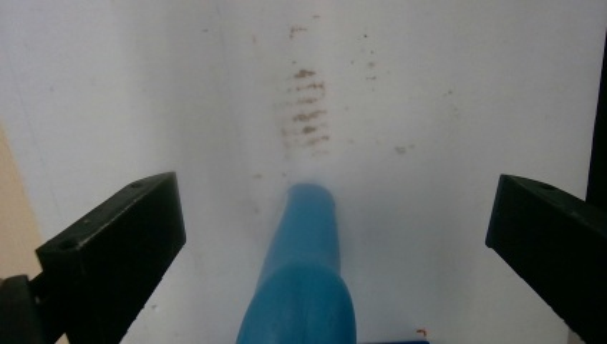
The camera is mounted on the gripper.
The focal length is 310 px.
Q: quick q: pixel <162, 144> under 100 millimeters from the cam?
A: no
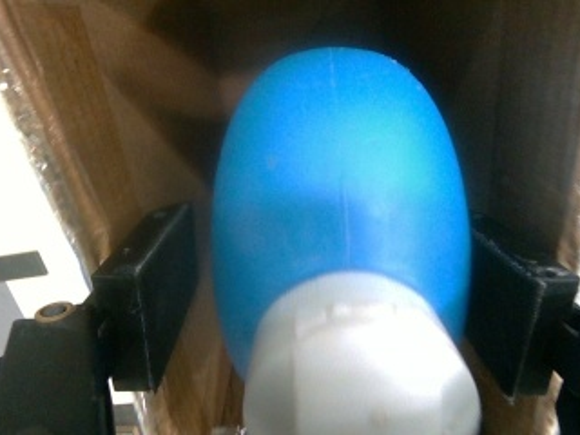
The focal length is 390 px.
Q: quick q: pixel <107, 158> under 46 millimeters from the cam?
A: no
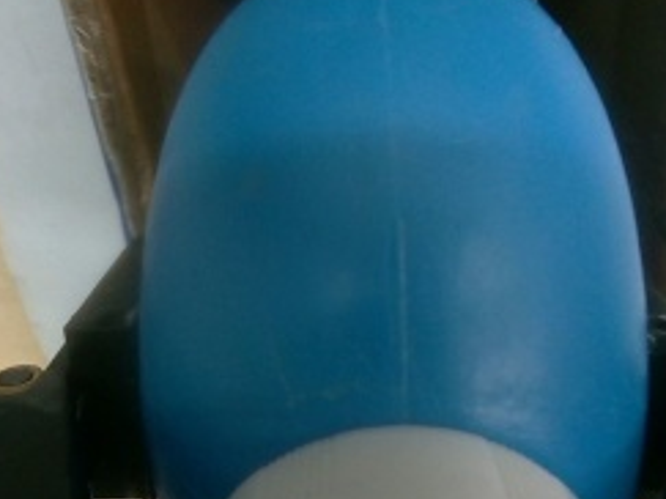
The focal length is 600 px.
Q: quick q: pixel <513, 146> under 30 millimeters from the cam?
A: no
